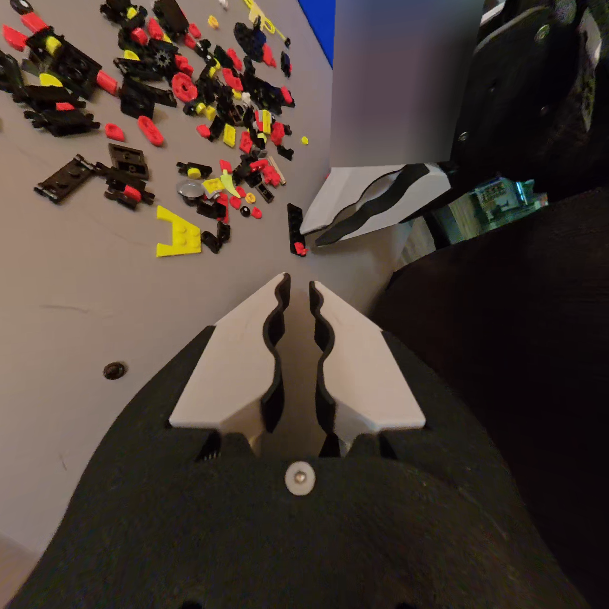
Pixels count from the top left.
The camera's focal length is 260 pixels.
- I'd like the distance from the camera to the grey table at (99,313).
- 12.0 cm.
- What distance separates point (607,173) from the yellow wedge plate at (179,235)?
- 29.3 cm.
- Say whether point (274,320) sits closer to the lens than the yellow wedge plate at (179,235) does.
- Yes.
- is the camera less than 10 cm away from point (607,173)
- No.
